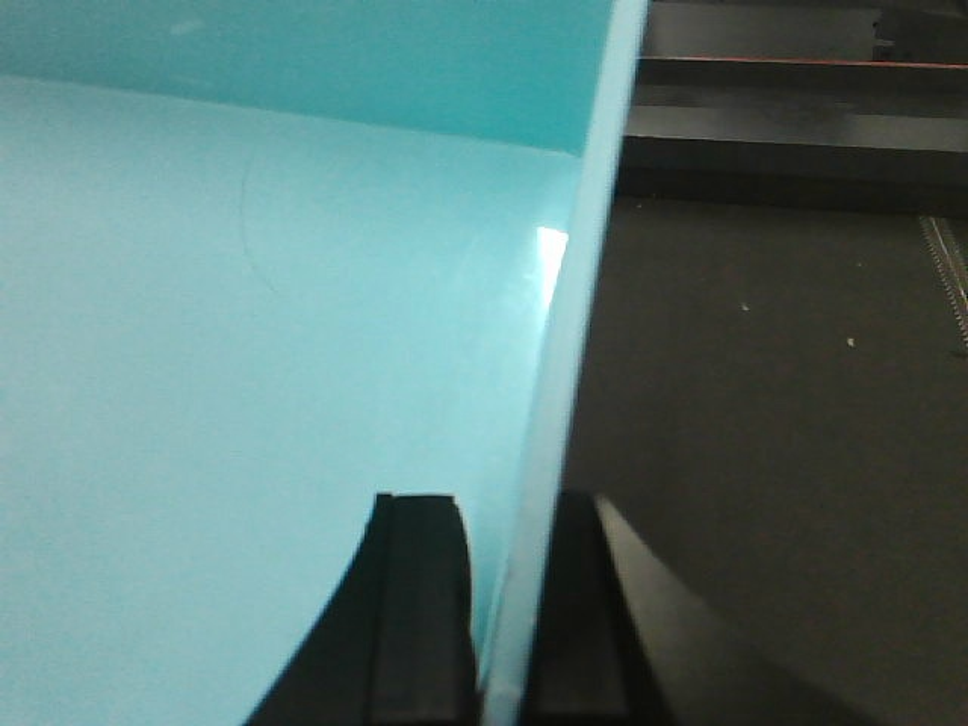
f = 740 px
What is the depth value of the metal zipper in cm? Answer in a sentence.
The photo places the metal zipper at a depth of 75.9 centimetres.
